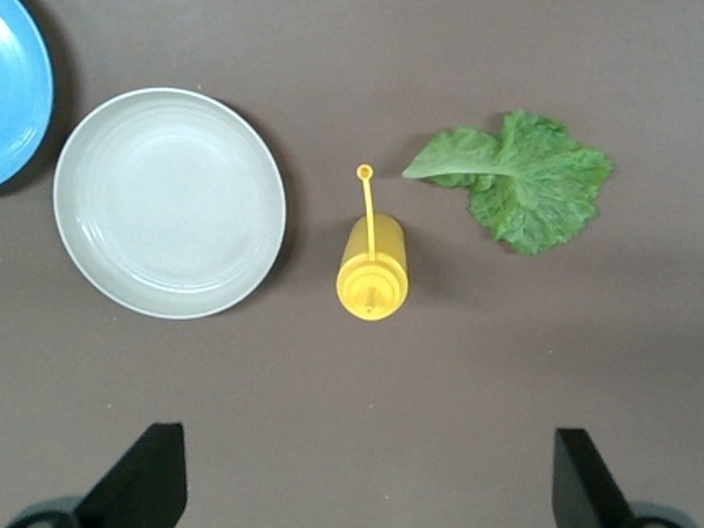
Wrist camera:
Q: How far is the fingertip position from the yellow squeeze bottle? (Unit: centimetres) Tell me briefly.
A: 24.7 cm away.
Q: How much does the wrist need to advance for the fingertips to be even with the lettuce leaf? (Unit: centimetres) Tell me briefly.
A: That'd be 37.3 cm.
Q: The lettuce leaf sits on which side of the fingers, left or right? Tell me briefly.
A: That's right.
Q: Which way, up or down in the wrist camera picture, should the jaws move so they point straight at the lettuce leaf? Tell me briefly.
A: Move up in the image.
